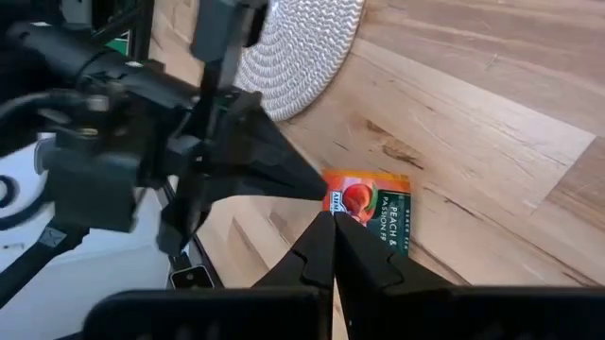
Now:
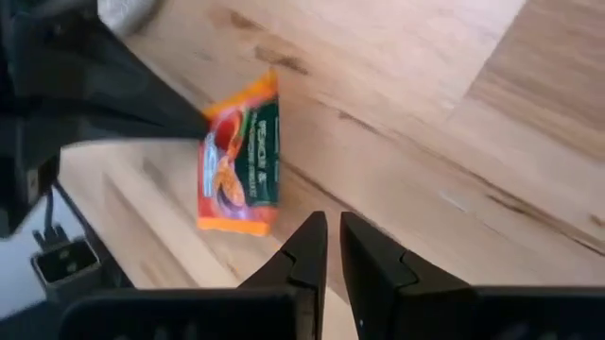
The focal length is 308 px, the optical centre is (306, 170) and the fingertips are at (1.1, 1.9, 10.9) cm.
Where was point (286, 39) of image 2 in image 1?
[408, 144]
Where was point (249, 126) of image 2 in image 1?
[379, 203]
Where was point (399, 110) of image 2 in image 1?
[492, 203]
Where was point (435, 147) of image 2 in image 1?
[522, 234]
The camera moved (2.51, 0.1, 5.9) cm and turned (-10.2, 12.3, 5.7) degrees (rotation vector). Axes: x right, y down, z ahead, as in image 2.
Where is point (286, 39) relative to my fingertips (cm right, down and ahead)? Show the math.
Match in image 1: (408, 144)
Lens distortion: small
Corrected for the turn = (408, 144) rotated by (10.2, -12.3, -5.7) degrees = (335, 83)
Shift in x = 335 − 286 = 49 px
Pixels from centre = 335 − 306 = 29 px
Depth = (focal length × move right − pixels from centre × move ahead) ÷ shift = (308 × 2.51 − 29 × 5.9) ÷ 49 = (773.08 − 171.1) ÷ 49 = 601.98 ÷ 49 = 12.3 cm
Right of the camera = (x − centre x) × depth ÷ focal length = (286 − 306) × 12.3 ÷ 308 = -0.8 cm
Down from the camera = (y − centre y) × depth ÷ focal length = (39 − 170) × 12.3 ÷ 308 = -5.2 cm
Offset = (right, down, depth) − fingertips = (-0.8, -5.2, 12.3) − (1.1, 1.9, 10.9) = (-1.9, -7.1, 1.4) cm
Between the fingers? no
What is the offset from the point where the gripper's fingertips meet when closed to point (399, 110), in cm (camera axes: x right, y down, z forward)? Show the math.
Match in image 1: (492, 203)
Lens distortion: small
Corrected for the turn = (492, 203) rotated by (10.2, -12.3, -5.7) degrees = (411, 134)
Shift in y = 134 − 110 = 24 px
Pixels from centre = 134 − 170 = -36 px
Depth = (focal length × move down − pixels from centre × move ahead) ÷ shift = (308 × 0.1 − (-36) × 5.9) ÷ 24 = (30.8 − (-212.4)) ÷ 24 = 243.2 ÷ 24 = 10.1 cm
Right of the camera = (x − centre x) × depth ÷ focal length = (399 − 306) × 10.1 ÷ 308 = 3.0 cm
Down from the camera = (y − centre y) × depth ÷ focal length = (110 − 170) × 10.1 ÷ 308 = -2.0 cm
Offset = (right, down, depth) − fingertips = (3.0, -2.0, 10.1) − (1.1, 1.9, 10.9) = (1.9, -3.9, -0.8) cm
Between the fingers? no
